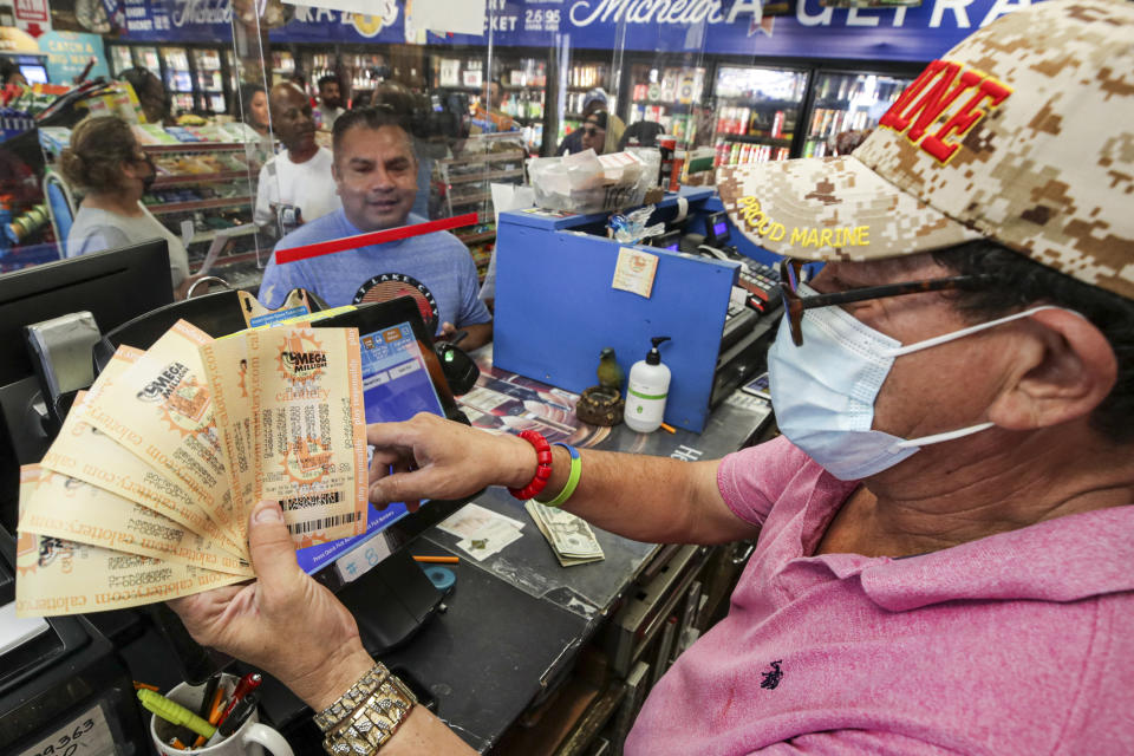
<question>Let's figure out how wide the hand sanitizer bottle is.</question>
<answer>Around 7 cm.</answer>
<question>How far into the scene is the pen in cup seen at [175, 712], counting from the camera?</question>
<answer>Around 46 cm.</answer>
<question>Tell me the distance from the viewpoint to the hand sanitizer bottle.</question>
<answer>Around 110 cm.</answer>
<question>If you stretched a string from the pen in cup seen at [175, 712] straight to the hand sanitizer bottle seen at [647, 391], how long would it be?</question>
<answer>Around 78 cm.</answer>
<question>Give an estimate of the overall length of the hand sanitizer bottle.</question>
<answer>Around 16 cm.</answer>
